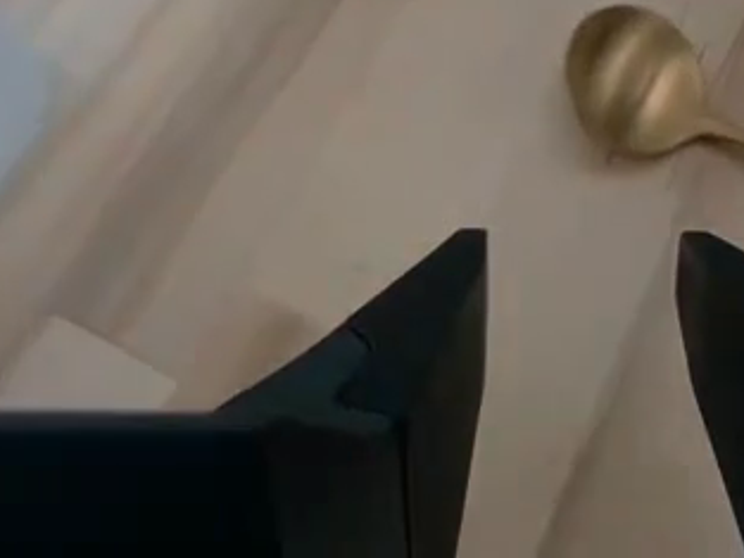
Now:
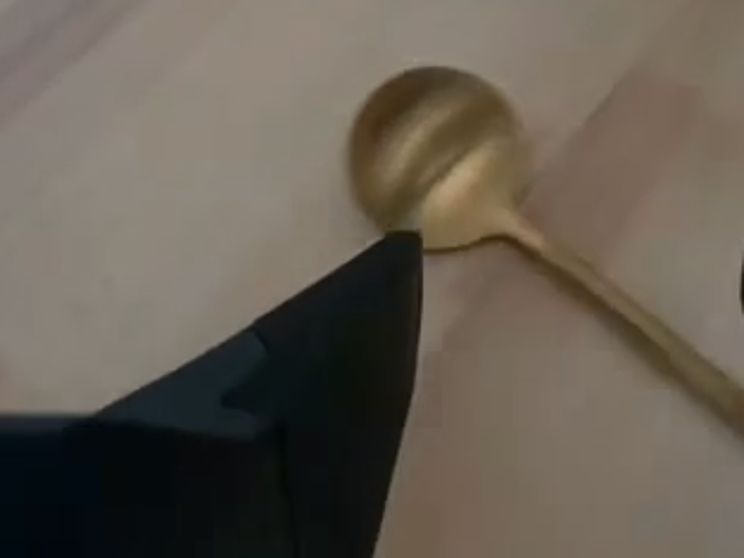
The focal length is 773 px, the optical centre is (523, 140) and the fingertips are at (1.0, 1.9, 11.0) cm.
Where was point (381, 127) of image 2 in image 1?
[592, 59]
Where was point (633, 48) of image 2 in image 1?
out of view
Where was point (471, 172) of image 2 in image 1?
[666, 86]
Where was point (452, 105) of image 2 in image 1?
[638, 34]
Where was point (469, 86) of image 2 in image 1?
[644, 17]
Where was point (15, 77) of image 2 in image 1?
[248, 95]
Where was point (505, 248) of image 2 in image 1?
[703, 145]
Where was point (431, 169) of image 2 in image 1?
[638, 88]
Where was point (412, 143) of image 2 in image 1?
[617, 70]
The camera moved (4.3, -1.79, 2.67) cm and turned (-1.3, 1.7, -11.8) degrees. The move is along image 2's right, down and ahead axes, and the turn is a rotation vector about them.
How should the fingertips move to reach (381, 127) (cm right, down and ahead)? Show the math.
In image 1: (592, 59)
Lens distortion: small
Without the rotation = (592, 59) rotated by (1.3, -1.7, 11.8) degrees = (586, 55)
Disparity in x = 586 - 381 = 205 px
Pixels from centre = 586 - 523 = 63 px
Depth = (focal length * move right - pixels from centre * move ahead) / disparity = (773 * 4.3 - 63 * 2.67) / 205 = (3323.9 - 168.21) / 205 = 3155.69 / 205 = 15.4 cm
Right of the camera = (x - centre x) * depth / focal length = (381 - 523) * 15.4 / 773 = -2.8 cm
Down from the camera = (y - centre y) * depth / focal length = (127 - 140) * 15.4 / 773 = -0.3 cm
Offset = (right, down, depth) - fingertips = (-2.8, -0.3, 15.4) - (1.0, 1.9, 11.0) = (-3.8, -2.2, 4.4) cm
Would closing now pinch that exact spot? no
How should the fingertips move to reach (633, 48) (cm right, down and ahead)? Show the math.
In image 1: out of view, so can't triangulate
Estimated depth ≈ 19.3 cm
Right of the camera = (x - centre x) * depth / focal length = (633 - 523) * 19.3 / 773 = 2.7 cm
Down from the camera = (y - centre y) * depth / focal length = (48 - 140) * 19.3 / 773 = -2.3 cm
Offset = (right, down, depth) - fingertips = (2.7, -2.3, 19.3) - (1.0, 1.9, 11.0) = (1.7, -4.2, 8.3) cm
Would closing now pinch that exact spot? no
